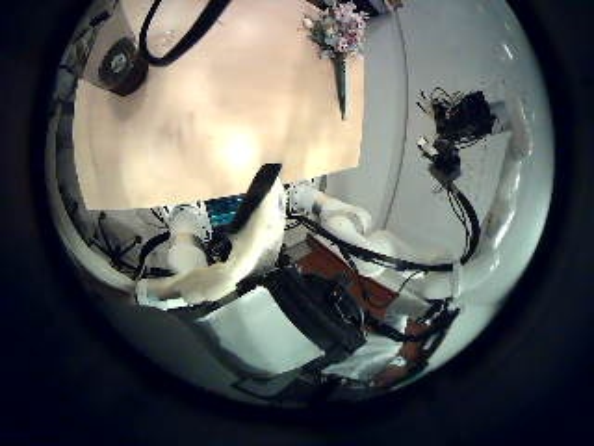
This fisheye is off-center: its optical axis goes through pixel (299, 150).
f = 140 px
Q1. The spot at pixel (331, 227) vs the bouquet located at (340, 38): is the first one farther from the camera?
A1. no

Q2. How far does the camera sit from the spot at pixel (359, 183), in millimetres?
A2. Maybe 1283 mm.

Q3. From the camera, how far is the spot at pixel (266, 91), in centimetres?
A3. It's roughly 40 cm from the lens.

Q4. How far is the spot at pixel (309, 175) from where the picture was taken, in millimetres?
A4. The spot at pixel (309, 175) sits about 560 mm away.

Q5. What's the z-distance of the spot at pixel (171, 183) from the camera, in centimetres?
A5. Close to 28 cm.

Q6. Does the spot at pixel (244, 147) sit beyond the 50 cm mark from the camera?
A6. no

